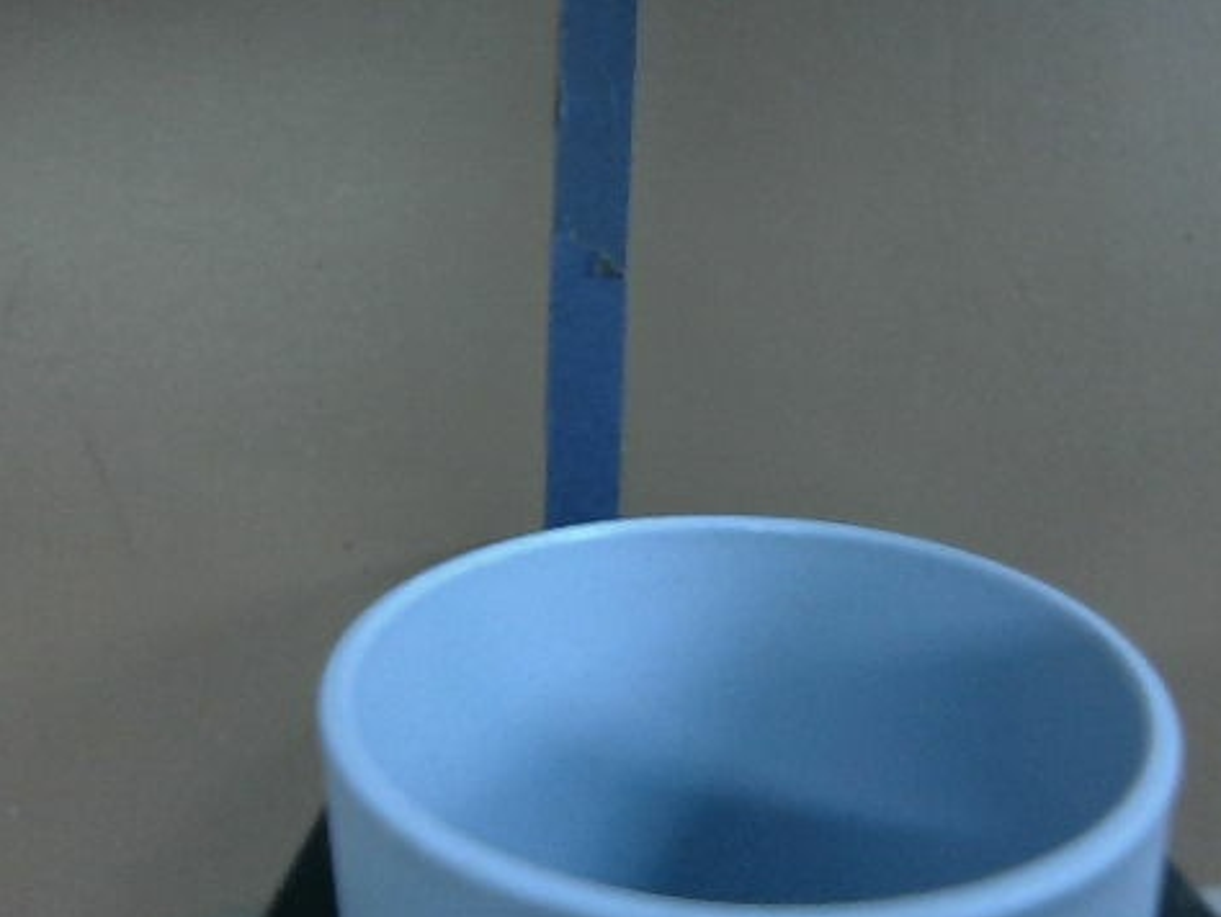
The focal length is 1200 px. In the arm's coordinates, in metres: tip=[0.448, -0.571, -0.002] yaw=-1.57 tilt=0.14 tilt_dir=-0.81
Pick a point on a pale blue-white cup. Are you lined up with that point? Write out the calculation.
Pale blue-white cup: at (642, 753)
Where the gripper would land: (704, 802)
Offset right in the picture ≈ -0.009 m
Offset up in the picture ≈ 0.008 m
Picture right, in the arm's axes = (cos(yaw), sin(yaw)) = (cos(-1.57), sin(-1.57)) = (0.001, -1.000)
Picture up, in the arm's axes = (-sin(yaw), cos(yaw)) = (1.000, 0.001)
Move = offset right × picture right + offset up × picture up = -0.009 × (0.001, -1.000) + 0.008 × (1.000, 0.001) = (0.008, 0.009) m
Target = tip + move = (0.448, -0.571) + (0.008, 0.009) = (0.456, -0.562) m
Length of the move = √(0.008² + 0.009²) = 0.012 m
Lined up (within 0.02 m)? 0.012 < 0.02, so yes
